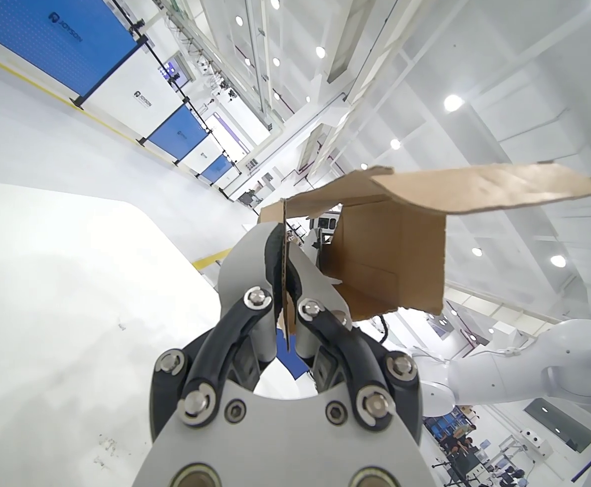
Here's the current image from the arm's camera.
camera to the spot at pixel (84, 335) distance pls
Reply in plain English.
The spot at pixel (84, 335) sits 0.225m from the camera.
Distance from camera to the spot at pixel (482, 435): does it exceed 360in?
No.
